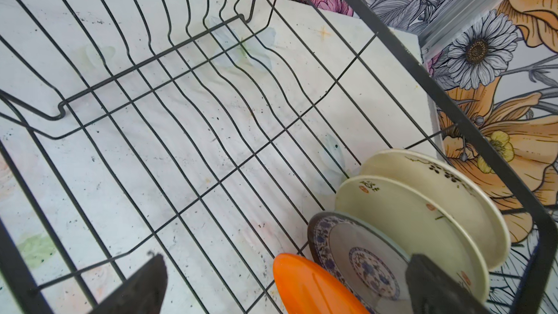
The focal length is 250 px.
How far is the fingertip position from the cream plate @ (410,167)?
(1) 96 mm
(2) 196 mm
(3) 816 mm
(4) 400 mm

(2) 196 mm

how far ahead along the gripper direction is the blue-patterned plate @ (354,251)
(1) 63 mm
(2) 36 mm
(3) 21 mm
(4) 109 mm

(4) 109 mm

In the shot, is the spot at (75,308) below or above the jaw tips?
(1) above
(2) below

(2) below

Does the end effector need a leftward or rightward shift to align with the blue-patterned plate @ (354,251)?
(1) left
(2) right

(2) right

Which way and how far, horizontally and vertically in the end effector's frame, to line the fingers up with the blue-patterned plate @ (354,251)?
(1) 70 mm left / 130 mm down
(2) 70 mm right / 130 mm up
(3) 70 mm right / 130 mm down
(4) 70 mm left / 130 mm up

(3) 70 mm right / 130 mm down

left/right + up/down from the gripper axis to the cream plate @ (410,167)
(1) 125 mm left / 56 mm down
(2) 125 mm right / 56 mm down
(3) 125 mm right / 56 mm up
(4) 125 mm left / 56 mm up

(2) 125 mm right / 56 mm down

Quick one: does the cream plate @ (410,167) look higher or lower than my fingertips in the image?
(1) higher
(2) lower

(1) higher

